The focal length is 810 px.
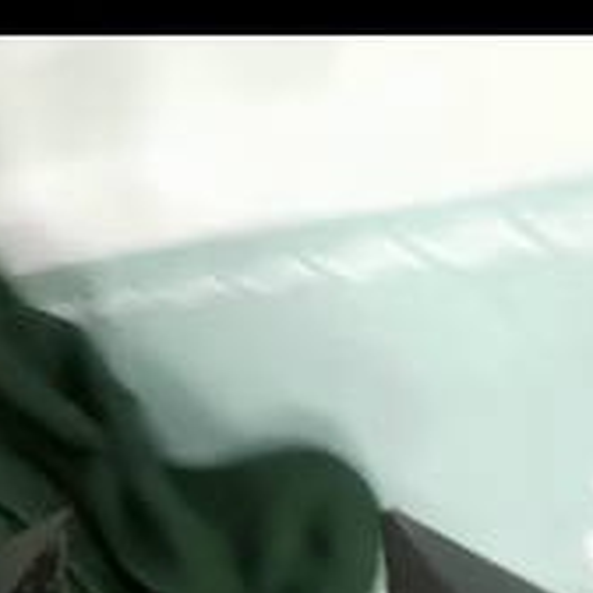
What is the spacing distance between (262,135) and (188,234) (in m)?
0.049

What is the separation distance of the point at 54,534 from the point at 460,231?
0.534 ft

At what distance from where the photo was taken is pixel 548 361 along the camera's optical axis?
26.6 centimetres

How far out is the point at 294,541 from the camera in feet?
0.974

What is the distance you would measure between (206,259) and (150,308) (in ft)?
0.116

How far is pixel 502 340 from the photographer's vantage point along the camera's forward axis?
0.271m

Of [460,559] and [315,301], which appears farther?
[315,301]

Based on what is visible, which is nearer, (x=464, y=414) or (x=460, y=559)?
(x=460, y=559)

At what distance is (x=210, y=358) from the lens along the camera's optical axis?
12.61 inches

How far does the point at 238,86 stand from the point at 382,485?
6.02 inches

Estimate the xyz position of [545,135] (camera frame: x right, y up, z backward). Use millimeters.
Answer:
(73, 47, -254)

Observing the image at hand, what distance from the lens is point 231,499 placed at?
310 mm

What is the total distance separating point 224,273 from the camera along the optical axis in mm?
310

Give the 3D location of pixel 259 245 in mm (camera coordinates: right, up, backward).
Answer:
(-14, 19, -301)

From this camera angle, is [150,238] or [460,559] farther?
[150,238]

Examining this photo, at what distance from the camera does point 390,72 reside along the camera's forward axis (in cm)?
26.9

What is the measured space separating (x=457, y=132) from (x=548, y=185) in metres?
0.032

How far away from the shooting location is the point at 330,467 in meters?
0.303

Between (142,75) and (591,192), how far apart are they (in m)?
0.161

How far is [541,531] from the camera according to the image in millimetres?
276

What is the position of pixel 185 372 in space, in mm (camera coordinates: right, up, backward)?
(-45, -31, -327)
